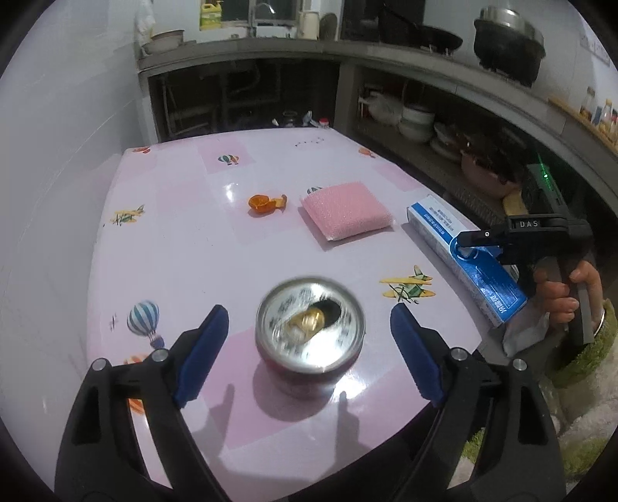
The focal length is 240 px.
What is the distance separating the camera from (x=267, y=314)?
0.418 feet

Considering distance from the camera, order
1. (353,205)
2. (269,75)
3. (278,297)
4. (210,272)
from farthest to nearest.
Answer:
1. (269,75)
2. (353,205)
3. (210,272)
4. (278,297)

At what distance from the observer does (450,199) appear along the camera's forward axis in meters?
0.799

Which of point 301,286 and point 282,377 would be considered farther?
point 301,286

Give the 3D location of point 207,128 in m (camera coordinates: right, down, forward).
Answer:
(-0.703, -0.800, 1.370)

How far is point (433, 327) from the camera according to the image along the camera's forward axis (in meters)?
0.215

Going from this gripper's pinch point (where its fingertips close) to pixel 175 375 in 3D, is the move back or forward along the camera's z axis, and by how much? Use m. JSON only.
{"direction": "back", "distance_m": 0.065}

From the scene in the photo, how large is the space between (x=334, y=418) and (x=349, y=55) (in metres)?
1.217

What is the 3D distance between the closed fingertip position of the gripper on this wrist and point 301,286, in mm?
16

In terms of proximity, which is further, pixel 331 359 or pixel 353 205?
pixel 353 205

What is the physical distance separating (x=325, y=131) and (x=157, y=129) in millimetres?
954

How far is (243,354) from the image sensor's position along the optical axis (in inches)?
7.37

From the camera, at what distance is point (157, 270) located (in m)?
0.237

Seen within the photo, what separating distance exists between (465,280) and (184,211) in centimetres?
39.6

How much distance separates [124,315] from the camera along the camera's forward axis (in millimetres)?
188

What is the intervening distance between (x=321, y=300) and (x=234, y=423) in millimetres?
128

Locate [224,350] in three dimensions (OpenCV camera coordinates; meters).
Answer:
(-0.077, 0.093, 0.187)

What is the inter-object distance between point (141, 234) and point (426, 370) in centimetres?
35.2

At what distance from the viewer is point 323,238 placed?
296 millimetres

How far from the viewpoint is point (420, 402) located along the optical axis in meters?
0.160

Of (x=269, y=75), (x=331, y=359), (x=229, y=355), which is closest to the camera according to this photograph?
(x=331, y=359)

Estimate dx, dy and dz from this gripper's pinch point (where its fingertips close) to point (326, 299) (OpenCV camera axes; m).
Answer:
(0.010, -0.004, 0.005)

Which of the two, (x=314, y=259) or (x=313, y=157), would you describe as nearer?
(x=314, y=259)

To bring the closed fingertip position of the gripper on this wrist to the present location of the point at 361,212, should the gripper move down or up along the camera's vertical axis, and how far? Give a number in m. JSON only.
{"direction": "up", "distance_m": 0.077}

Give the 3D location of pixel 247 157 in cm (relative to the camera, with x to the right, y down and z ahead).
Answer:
(-12.8, -17.8, 44.1)

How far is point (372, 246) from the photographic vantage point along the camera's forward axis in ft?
0.961

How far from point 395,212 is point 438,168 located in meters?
0.597
